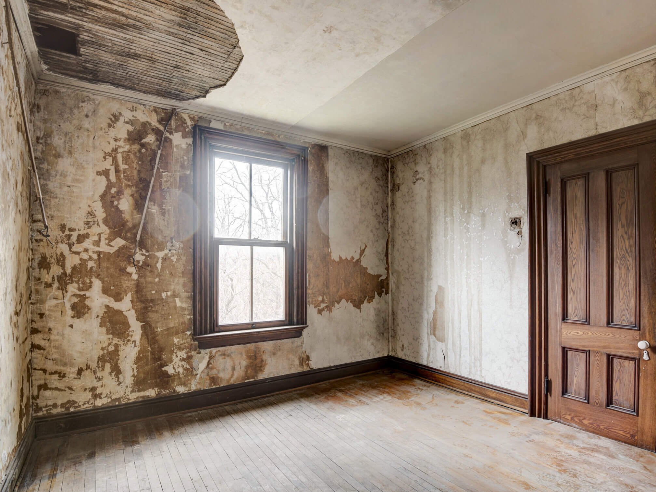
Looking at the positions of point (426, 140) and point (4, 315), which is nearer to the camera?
point (4, 315)

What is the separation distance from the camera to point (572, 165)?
310 cm

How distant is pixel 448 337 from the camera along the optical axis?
4099 mm

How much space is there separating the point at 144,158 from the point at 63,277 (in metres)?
1.19

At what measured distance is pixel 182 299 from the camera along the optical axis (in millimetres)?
3441

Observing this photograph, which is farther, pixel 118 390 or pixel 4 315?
pixel 118 390

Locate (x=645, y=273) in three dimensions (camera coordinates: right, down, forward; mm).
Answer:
(2305, 202, 2644)

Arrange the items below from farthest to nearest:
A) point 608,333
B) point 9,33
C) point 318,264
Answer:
point 318,264
point 608,333
point 9,33

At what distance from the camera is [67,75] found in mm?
2890

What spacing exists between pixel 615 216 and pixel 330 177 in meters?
2.83

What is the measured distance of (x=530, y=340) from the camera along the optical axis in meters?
3.28

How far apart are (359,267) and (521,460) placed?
2659 millimetres

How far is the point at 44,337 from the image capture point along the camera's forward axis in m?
2.85

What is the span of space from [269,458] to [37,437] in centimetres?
180

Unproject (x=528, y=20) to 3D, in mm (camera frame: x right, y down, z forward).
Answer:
(1248, -1400, 2272)

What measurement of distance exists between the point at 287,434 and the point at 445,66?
10.3 feet

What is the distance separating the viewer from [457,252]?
404 centimetres

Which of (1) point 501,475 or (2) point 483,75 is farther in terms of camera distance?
(2) point 483,75

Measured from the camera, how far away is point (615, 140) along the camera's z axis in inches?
111

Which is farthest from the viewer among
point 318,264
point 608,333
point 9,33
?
point 318,264

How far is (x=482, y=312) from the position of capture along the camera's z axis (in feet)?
12.3

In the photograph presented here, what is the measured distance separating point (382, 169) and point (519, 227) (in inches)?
80.7

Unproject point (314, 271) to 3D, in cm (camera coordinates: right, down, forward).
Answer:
(-16, 29, 431)
